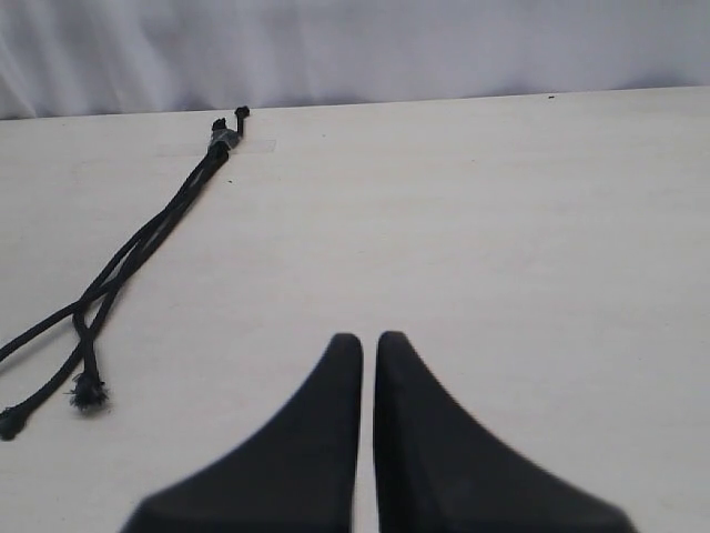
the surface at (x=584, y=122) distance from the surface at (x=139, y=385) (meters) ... 0.520
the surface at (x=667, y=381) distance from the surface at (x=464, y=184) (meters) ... 0.253
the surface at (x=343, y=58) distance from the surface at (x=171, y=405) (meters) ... 0.472
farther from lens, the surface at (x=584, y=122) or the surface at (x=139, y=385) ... surface at (x=584, y=122)
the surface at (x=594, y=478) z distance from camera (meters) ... 0.280
